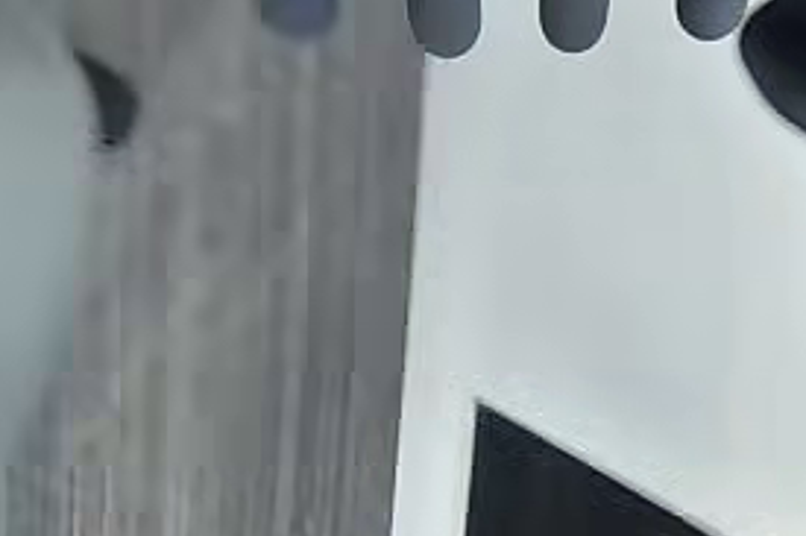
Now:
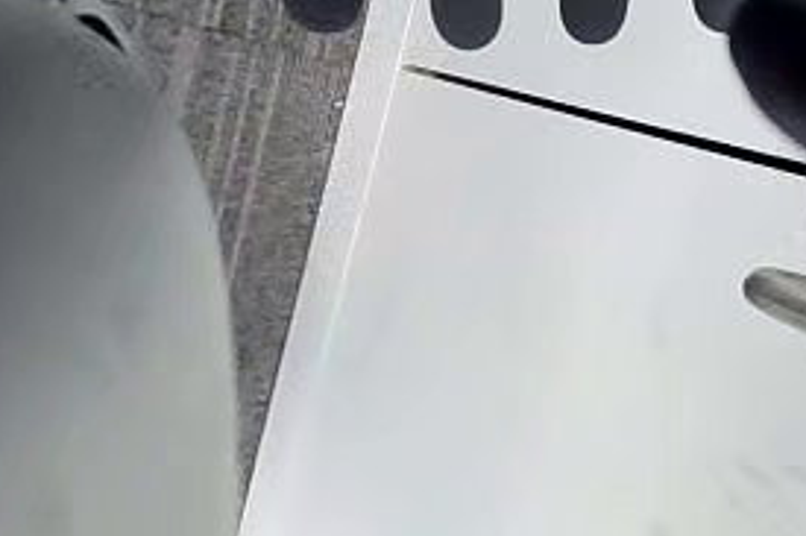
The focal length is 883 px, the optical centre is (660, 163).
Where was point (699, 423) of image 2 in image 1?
out of view
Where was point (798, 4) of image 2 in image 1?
on the gripper
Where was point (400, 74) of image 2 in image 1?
out of view
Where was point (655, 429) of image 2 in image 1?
out of view
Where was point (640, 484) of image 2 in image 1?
out of view
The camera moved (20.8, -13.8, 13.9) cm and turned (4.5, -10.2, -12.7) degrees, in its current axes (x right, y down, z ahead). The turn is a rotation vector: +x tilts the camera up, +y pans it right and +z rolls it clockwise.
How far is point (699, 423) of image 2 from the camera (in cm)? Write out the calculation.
Same point in image 1: out of view, so can't triangulate
Depth ≈ 26.7 cm
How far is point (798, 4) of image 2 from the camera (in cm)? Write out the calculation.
Same point in image 1: it moves with the camera, so can't triangulate
Depth ≈ 6.4 cm
